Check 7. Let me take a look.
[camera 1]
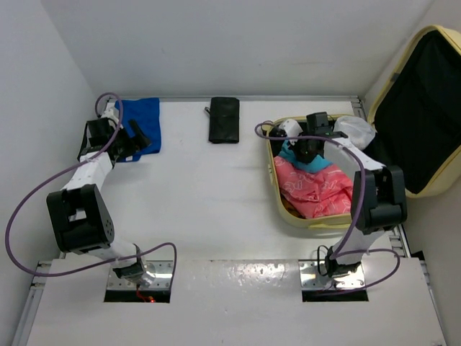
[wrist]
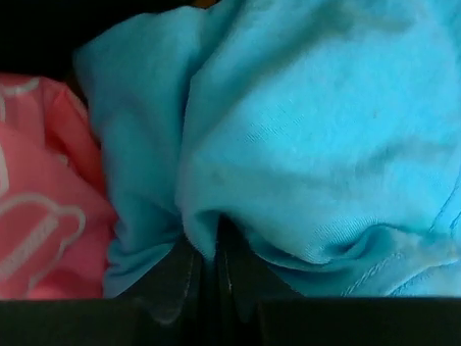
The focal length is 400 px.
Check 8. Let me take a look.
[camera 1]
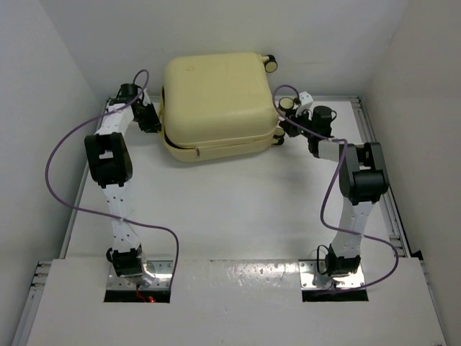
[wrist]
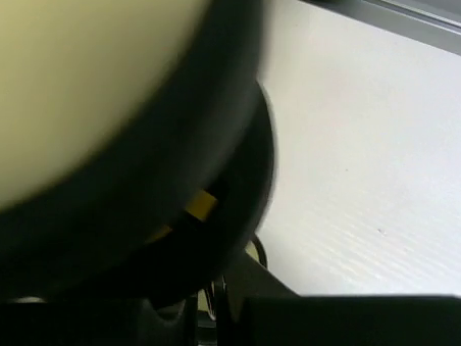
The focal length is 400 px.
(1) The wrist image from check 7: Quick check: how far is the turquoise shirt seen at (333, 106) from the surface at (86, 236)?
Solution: 0.10 m.
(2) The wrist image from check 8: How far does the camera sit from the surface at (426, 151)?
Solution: 0.25 m.
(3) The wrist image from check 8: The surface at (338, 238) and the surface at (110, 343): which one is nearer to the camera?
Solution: The surface at (110, 343).
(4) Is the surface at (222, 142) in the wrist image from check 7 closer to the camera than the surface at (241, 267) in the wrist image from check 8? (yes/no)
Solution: No.
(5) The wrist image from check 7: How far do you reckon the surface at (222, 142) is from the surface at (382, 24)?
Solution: 0.06 m.
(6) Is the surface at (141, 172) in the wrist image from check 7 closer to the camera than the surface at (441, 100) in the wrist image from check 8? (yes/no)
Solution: Yes.
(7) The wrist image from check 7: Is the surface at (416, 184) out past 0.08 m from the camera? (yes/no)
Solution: Yes.
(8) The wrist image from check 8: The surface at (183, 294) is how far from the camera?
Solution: 0.08 m.
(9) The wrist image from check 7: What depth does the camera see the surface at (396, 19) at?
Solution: 0.13 m.
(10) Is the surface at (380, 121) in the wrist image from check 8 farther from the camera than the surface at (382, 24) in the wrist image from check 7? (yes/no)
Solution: Yes.
